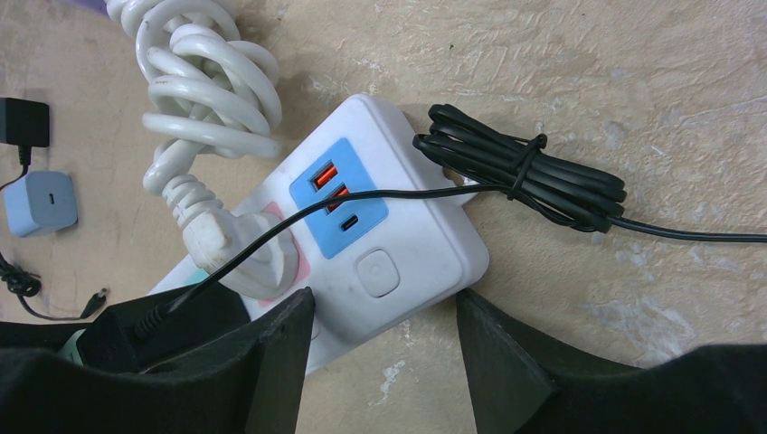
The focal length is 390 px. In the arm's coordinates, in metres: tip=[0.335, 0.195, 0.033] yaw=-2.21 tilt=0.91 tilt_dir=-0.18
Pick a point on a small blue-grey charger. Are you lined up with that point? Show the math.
Small blue-grey charger: pixel (41, 203)
Spot straight below the gripper: (385, 291)
Error right in the image ≈ -0.280 m
Error up in the image ≈ 0.037 m
Image right, in the arm's axes = (cos(yaw), sin(yaw)) = (cos(-2.21), sin(-2.21)) = (-0.597, -0.803)
Image up, in the arm's axes = (-sin(yaw), cos(yaw)) = (0.803, -0.597)
Move = error right × image right + error up × image up = -0.280 × (-0.597, -0.803) + 0.037 × (0.803, -0.597) = (0.197, 0.203) m
Target = tip + move = (0.335, 0.195) + (0.197, 0.203) = (0.532, 0.398) m
Length of the move = √(0.197² + 0.203²) = 0.283 m
Lined up (within 0.02 m)? 0.283 ≥ 0.02, so no
